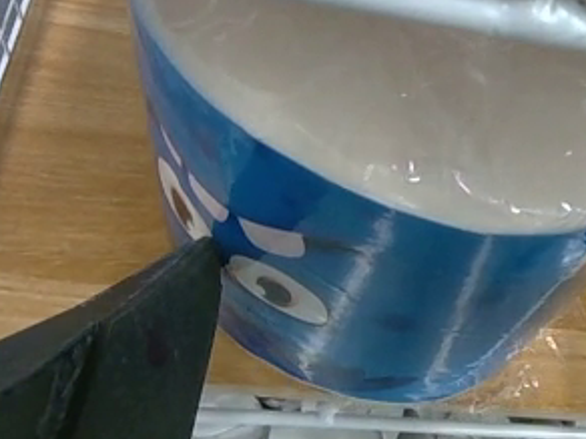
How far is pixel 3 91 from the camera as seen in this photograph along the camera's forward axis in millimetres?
224

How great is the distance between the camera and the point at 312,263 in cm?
11.8

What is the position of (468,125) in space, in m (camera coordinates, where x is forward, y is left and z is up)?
(0.097, -0.022, 0.012)

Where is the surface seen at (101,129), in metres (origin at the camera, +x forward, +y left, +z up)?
(0.222, 0.051, 0.025)

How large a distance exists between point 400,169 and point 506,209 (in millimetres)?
14

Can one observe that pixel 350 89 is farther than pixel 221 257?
No

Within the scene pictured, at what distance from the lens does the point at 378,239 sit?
0.103 meters

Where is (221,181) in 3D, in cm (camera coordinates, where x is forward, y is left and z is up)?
(11.4, 1.0, 0.5)

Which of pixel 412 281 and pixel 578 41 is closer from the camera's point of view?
pixel 578 41

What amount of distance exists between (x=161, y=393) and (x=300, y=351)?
36mm

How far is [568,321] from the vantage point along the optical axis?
0.678 ft

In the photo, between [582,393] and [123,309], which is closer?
[123,309]

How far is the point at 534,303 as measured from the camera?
122 mm

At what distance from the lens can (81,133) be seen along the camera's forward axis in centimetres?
22.1

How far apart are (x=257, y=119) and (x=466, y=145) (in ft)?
0.085

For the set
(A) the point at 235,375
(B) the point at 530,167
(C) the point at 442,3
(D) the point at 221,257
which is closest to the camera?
(C) the point at 442,3

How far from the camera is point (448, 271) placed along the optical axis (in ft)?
0.351

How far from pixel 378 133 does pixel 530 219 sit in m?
0.022

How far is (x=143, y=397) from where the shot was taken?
116mm

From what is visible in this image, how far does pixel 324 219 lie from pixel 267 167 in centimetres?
1.0

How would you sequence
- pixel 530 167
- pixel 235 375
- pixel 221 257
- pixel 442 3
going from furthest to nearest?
pixel 235 375 > pixel 221 257 > pixel 530 167 > pixel 442 3

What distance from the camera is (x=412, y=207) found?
9.5cm

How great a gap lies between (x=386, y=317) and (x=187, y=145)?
1.62 inches
